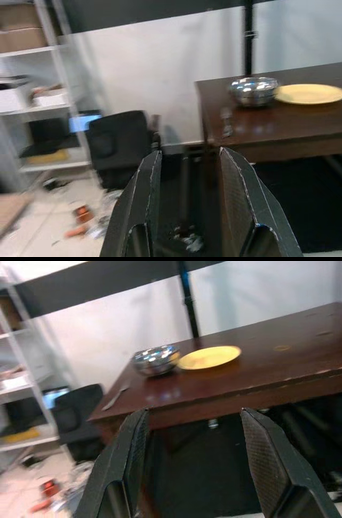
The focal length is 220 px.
Query: Please determine whether the spot at pixel (266,149) is closer to the camera than the spot at pixel (239,223). Write 1 for yes and 0 for no.
Result: 0
Query: How far is the spot at pixel (239,223) located from the spot at pixel (320,135)?
Result: 51.3 centimeters
Query: what is distance between the spot at pixel (77,215) and the spot at pixel (149,165)
Result: 130.5 centimeters
Query: I'd like to know the distance between the spot at pixel (239,160) and the spot at pixel (37,93).
Result: 147.4 centimeters
Query: The spot at pixel (77,215) is how far from the camera?
Result: 119.3 centimeters
Query: At what distance from the camera does the spot at pixel (239,160) appear?
Result: 9.1 centimeters
